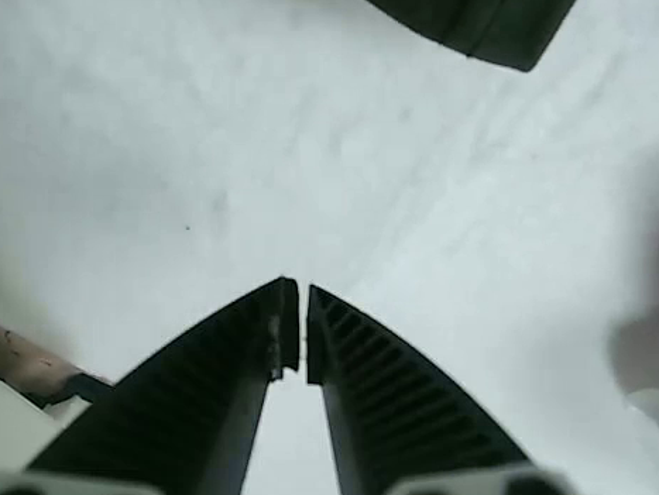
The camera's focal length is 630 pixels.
the spot at pixel (263,484) distance from viewpoint:
27 cm
depth at the spot at pixel (144,86):
18 cm
dist the spot at pixel (182,361) to the spot at pixel (347,319):
3 cm
camera depth of the spot at pixel (182,361):
11 cm
farther from lens, the spot at pixel (242,260) or the spot at pixel (347,319):
the spot at pixel (242,260)
d(the spot at pixel (263,484), the spot at pixel (242,260)):
11 cm
camera-to-spot at pixel (515,363) distance:
22 cm
the spot at pixel (21,435) depth:
24 cm
